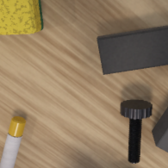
What's the camera's distance to the block at (152, 47)?
=> 205 mm
Give me the depth of the bolt at (135, 114).
=> 211 mm
Quick one: depth of the spot at pixel (26, 26)?
=> 202 mm
what depth is the spot at pixel (29, 86) at
=> 239 mm
please estimate depth for the spot at pixel (154, 90)
=> 229 mm
Tell me how far into the scene the spot at pixel (157, 8) sits, measured from the camera.
=> 214 mm
